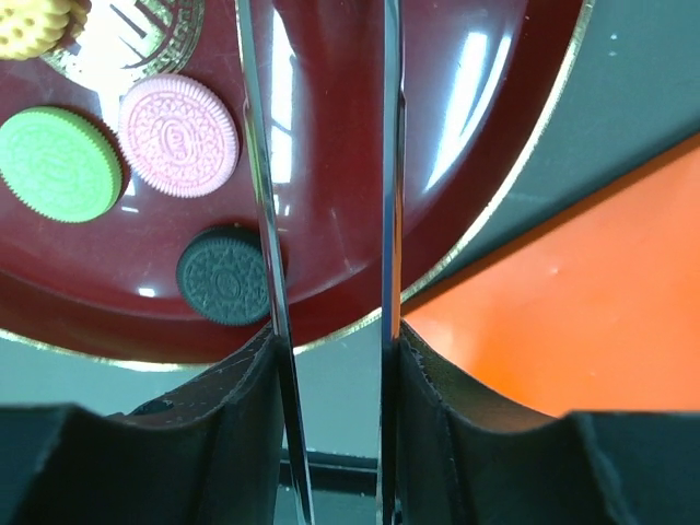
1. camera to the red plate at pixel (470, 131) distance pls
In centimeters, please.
Estimated at 15.8 centimeters.
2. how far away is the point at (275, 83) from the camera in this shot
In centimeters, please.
I'd say 15.3 centimeters.
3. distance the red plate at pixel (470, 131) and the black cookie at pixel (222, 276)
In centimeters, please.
That's roughly 11.5 centimeters.
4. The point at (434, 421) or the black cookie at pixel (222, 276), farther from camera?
The black cookie at pixel (222, 276).
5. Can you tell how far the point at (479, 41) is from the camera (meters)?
0.143 meters, roughly.
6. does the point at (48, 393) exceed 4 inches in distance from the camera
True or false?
True.
